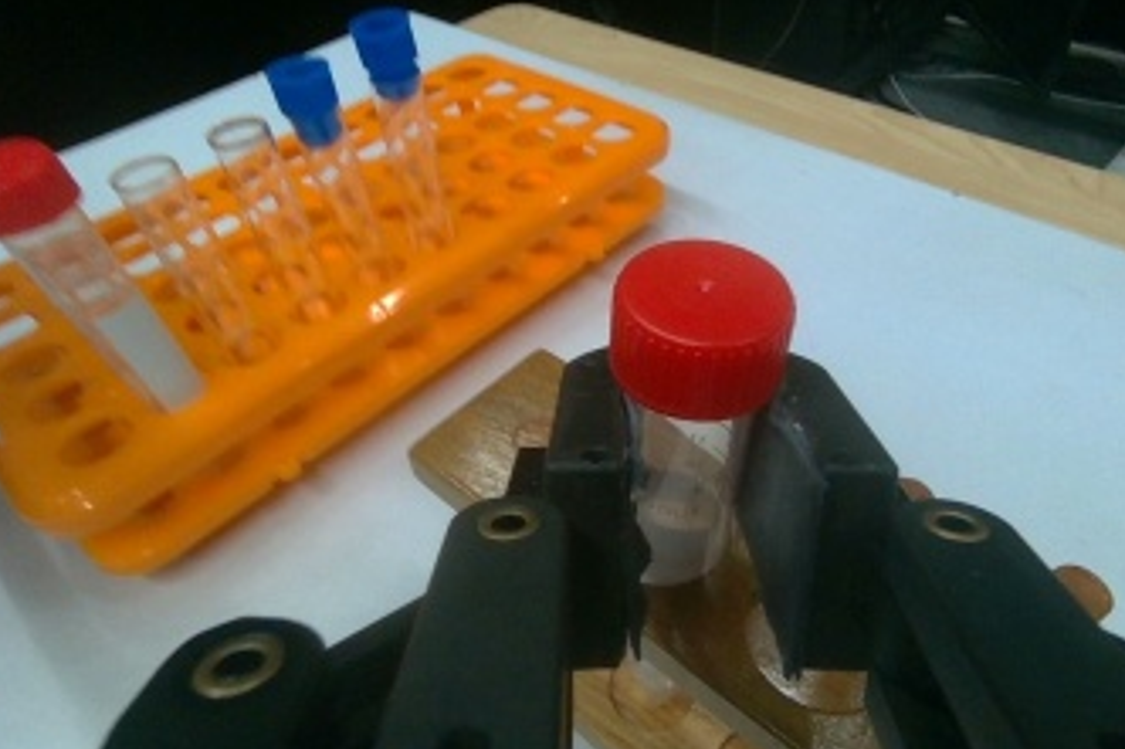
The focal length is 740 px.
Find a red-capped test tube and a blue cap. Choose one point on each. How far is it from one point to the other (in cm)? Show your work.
Red-capped test tube: pixel (703, 303), depth ≈ 6.8 cm
Blue cap: pixel (299, 76), depth ≈ 18.7 cm
Difference in the image plane ≈ 11.3 cm
Depth difference = 18.7 - 6.8 = 11.9 cm
Distance = √(difference in the image plane² + depth difference²) = √(11.3² + 11.9²) = 16.4 cm
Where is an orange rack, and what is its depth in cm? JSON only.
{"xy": [123, 476], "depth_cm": 18.2}
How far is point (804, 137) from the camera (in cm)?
40.9
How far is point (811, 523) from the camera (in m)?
0.072
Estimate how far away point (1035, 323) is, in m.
0.269
